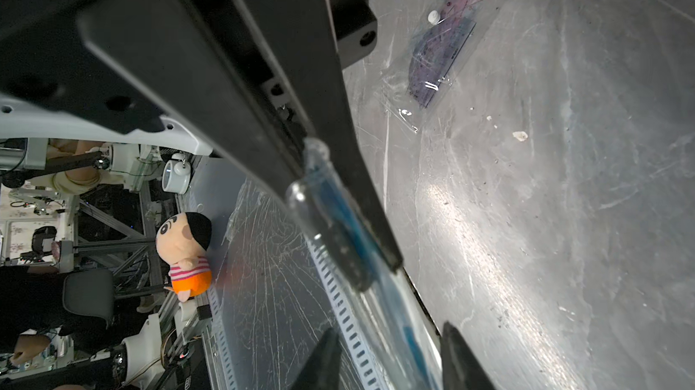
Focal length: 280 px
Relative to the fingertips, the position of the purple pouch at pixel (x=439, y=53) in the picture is higher.
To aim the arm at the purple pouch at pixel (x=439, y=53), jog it 64 millimetres to the right and 64 millimetres up.
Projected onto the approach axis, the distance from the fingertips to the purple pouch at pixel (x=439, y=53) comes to 295 millimetres.
